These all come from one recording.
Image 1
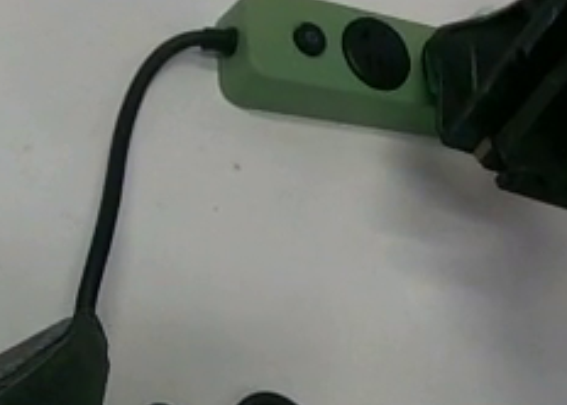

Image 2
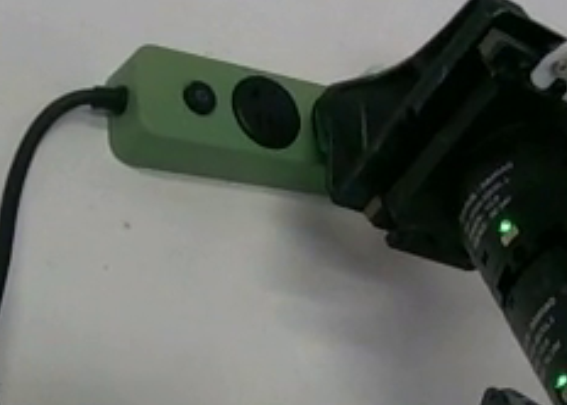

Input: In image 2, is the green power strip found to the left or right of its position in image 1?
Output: left
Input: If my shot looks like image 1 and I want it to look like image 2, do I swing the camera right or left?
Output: right
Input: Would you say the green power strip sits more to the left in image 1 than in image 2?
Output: no
